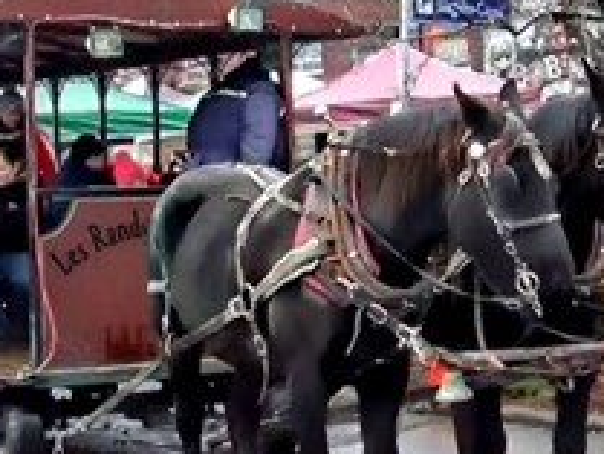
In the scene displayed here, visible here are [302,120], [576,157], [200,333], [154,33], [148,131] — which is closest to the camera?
[576,157]

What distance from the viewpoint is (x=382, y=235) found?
20.9 feet

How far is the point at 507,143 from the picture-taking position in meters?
5.82

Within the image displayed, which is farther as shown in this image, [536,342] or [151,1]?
[151,1]

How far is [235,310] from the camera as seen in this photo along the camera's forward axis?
23.5 feet

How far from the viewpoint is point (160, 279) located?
823 centimetres

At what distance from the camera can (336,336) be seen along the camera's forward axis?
647 cm

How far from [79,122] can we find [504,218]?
29.6 ft

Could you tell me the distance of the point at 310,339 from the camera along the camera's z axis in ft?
21.4

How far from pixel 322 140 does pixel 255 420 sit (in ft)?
4.97

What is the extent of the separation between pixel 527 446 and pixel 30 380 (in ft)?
10.4

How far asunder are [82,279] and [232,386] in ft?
4.29

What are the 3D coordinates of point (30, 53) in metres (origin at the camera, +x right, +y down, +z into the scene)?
(-1.49, -0.95, 8.58)

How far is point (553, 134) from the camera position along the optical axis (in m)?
6.20

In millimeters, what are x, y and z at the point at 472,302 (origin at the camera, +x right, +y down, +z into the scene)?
(686, 303, 6314)

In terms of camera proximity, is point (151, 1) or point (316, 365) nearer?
point (316, 365)

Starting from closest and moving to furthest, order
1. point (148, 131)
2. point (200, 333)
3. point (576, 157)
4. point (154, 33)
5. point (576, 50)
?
point (576, 157), point (200, 333), point (154, 33), point (576, 50), point (148, 131)

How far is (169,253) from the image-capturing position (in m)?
8.20

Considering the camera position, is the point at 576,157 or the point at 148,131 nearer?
the point at 576,157

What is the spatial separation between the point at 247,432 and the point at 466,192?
2327mm

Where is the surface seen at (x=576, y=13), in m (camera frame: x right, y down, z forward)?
(1.87, -1.46, 10.77)

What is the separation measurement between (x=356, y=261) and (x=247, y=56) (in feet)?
13.1

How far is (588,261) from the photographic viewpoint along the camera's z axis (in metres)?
6.51
